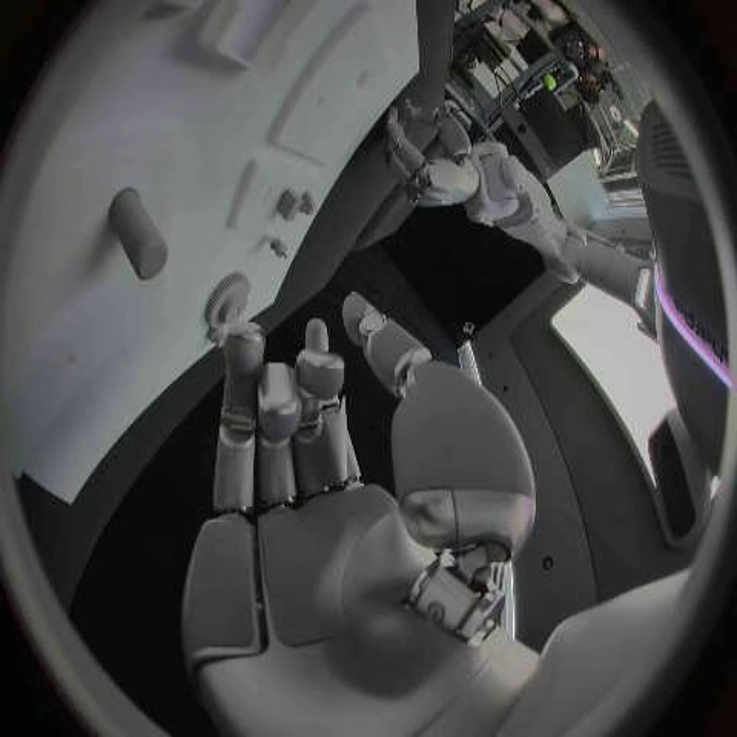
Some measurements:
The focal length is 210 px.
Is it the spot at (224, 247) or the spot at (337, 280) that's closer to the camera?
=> the spot at (224, 247)
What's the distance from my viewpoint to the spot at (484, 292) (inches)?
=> about 111.5 inches
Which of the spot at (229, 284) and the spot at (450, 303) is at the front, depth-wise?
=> the spot at (229, 284)
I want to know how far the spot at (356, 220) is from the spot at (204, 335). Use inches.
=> about 17.1 inches
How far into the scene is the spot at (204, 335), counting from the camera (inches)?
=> about 8.1 inches
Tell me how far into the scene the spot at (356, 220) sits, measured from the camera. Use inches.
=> about 19.3 inches
